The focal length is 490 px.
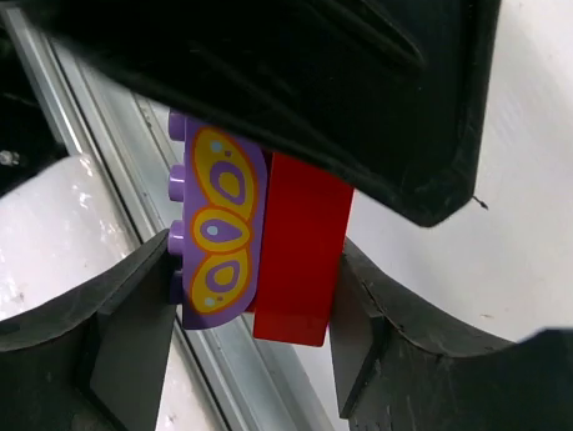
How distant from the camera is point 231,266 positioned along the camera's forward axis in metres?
0.120

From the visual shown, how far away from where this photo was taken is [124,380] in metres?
0.094

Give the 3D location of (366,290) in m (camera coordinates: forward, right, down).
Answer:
(0.097, 0.015, 0.014)

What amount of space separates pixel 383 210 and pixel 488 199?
59 mm

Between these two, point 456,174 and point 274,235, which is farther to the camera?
point 274,235

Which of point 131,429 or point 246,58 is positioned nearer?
point 246,58

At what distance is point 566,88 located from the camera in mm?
273

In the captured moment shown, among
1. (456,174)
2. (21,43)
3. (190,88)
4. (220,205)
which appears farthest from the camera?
(21,43)

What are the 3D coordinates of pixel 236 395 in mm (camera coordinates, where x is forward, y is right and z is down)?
(319, -32, 114)

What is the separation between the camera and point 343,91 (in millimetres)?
76

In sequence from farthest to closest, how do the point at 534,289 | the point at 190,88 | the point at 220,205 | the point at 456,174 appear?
the point at 534,289 > the point at 220,205 > the point at 456,174 > the point at 190,88

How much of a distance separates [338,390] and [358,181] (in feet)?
0.193

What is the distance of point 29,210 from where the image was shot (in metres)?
0.335

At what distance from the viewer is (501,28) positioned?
0.920 ft

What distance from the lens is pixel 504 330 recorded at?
279mm

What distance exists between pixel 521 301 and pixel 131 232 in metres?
0.243

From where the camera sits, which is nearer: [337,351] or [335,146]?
[335,146]

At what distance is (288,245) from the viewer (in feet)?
0.388

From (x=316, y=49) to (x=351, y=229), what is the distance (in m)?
0.232

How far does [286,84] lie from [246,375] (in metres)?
0.273

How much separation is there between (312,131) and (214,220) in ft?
0.141

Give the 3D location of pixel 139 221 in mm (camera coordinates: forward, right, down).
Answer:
(334, -101, 4)

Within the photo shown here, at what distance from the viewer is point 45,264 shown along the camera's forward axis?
33.3cm
